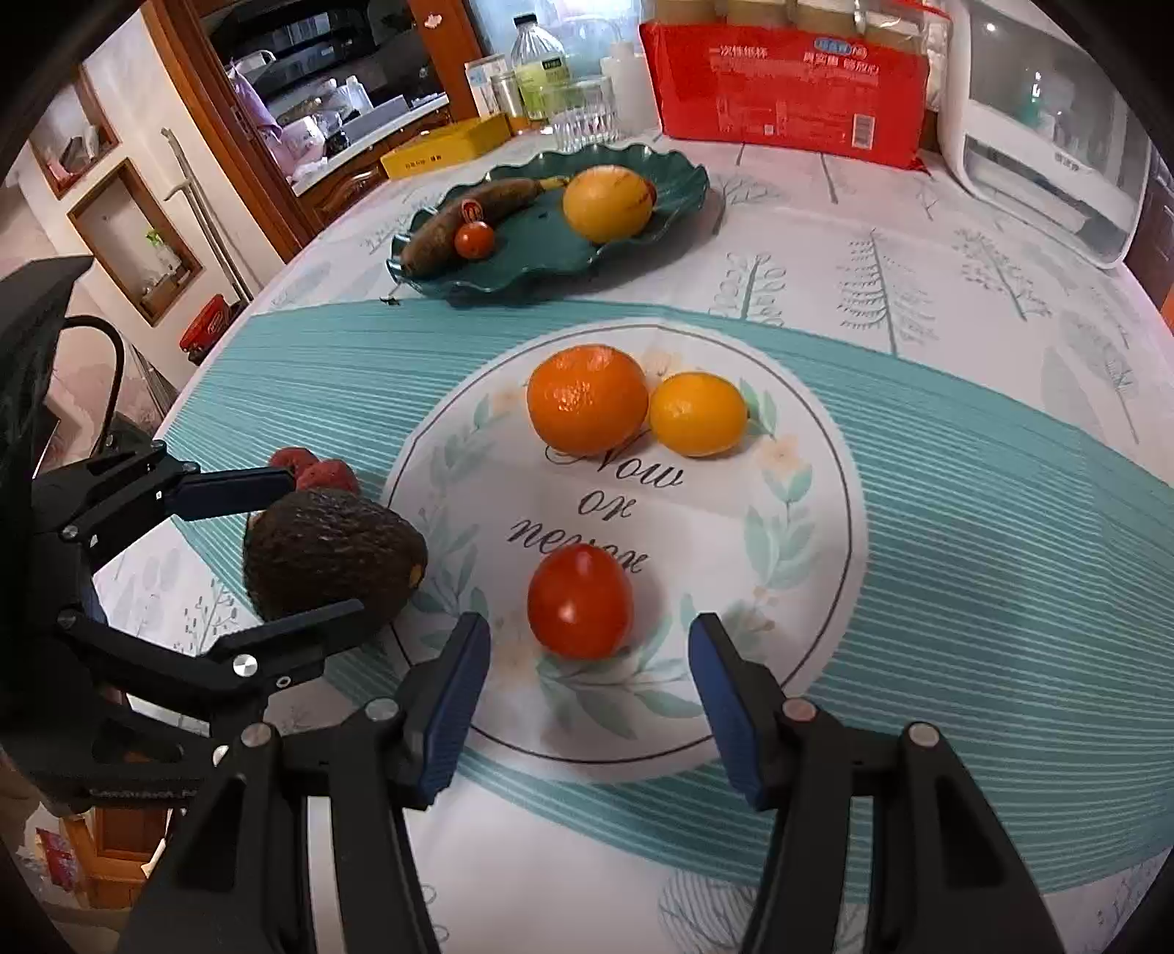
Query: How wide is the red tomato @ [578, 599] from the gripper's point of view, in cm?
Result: 3.3 centimetres wide.
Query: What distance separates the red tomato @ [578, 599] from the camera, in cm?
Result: Maybe 12.8 centimetres.
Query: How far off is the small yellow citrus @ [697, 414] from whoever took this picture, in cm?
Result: Around 15.2 centimetres.
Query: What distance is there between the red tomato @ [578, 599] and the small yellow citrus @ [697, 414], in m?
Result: Just about 0.076 metres.
